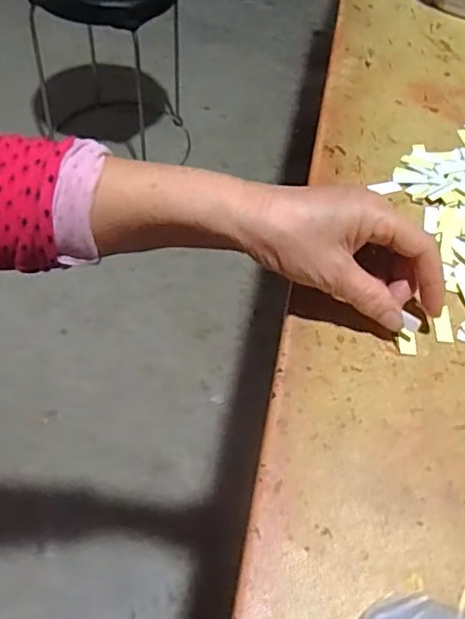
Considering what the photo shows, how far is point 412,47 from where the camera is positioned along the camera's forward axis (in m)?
0.571

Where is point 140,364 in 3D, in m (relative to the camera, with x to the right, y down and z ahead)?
(-0.163, 0.092, 1.153)

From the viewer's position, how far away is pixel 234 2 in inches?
71.61

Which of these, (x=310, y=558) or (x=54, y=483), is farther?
(x=54, y=483)

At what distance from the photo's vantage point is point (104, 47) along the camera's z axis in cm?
158.6

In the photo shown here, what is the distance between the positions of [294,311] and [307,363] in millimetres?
36

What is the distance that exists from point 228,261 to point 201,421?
34.8cm

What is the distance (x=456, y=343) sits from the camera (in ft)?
1.233

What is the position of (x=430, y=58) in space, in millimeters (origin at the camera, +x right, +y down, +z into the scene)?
(205, -260, 563)

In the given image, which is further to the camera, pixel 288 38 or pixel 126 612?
pixel 288 38

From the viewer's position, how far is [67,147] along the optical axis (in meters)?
0.348

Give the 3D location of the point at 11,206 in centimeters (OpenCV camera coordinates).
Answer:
(-12.2, -6.0, 34.3)

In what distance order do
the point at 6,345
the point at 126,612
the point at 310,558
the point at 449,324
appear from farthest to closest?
the point at 6,345 → the point at 126,612 → the point at 449,324 → the point at 310,558

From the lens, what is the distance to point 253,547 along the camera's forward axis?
1.011 feet

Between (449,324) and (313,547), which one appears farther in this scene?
(449,324)

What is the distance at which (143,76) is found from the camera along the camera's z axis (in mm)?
1586

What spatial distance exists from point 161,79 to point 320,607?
156.4 centimetres

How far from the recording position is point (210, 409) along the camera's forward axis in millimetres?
1106

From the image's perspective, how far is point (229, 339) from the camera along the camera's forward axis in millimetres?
1177

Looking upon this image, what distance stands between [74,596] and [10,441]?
0.870ft

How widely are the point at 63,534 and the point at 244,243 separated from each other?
800 mm

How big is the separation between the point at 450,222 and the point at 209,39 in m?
1.478

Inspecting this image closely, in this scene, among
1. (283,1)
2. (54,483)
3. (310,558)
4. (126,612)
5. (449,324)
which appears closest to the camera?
(310,558)
